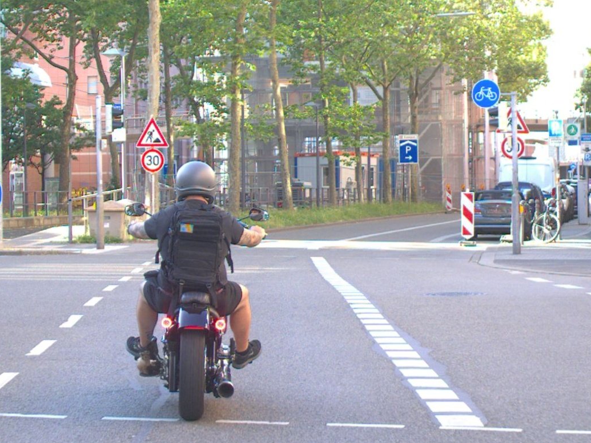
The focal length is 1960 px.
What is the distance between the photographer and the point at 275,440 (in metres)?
11.3

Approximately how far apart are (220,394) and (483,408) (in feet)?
6.47

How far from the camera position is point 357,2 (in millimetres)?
72982

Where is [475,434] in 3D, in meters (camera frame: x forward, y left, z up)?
(11.56, -1.06, -1.25)

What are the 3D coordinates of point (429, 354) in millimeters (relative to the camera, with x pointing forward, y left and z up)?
(16357, -1120, -1106)

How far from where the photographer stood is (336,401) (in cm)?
1324

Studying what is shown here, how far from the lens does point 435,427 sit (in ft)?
38.9

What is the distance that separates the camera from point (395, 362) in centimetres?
1574

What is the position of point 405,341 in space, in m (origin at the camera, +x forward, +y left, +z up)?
(17.65, -0.99, -1.08)

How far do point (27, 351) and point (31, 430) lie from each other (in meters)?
5.19

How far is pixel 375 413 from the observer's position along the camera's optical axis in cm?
1255

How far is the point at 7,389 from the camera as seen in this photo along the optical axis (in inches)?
540

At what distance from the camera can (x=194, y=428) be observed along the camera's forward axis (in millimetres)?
11531

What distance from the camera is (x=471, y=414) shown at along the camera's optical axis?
12486mm
